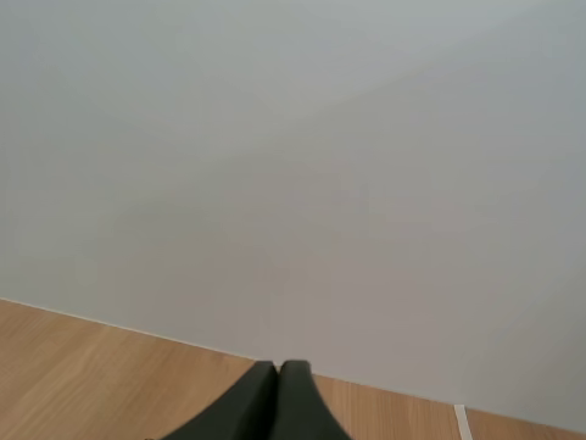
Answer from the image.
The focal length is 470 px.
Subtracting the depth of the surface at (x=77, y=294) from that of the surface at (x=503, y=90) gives -13.4 centimeters.
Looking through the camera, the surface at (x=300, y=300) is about 50.0 centimeters away.
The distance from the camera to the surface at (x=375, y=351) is 50.4 centimeters.
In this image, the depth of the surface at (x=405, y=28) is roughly 40.7 centimeters.
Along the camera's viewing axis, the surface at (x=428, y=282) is 47.1 centimeters out.
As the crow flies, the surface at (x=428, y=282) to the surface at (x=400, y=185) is 10.6 centimeters.
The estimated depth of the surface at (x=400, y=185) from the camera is 44.7 centimeters.
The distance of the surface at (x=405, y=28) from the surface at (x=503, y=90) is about 10.2 centimeters.
